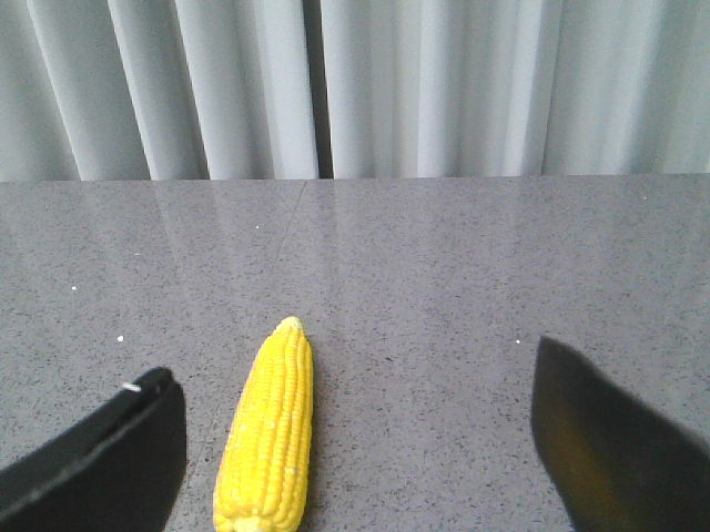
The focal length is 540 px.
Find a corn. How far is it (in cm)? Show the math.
Position in the image: (269, 430)
Edge pixels: (233, 422), (312, 430)
Span in the image = √((312 - 233)² + (430 - 422)²) = 79 px
Physical span ≈ 4.8 cm
Depth = focal length × physical span / span in the image = 540 × 4.8 / 79 = 32.8 cm
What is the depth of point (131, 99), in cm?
75.1
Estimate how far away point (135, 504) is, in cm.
9.4
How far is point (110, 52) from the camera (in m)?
0.716
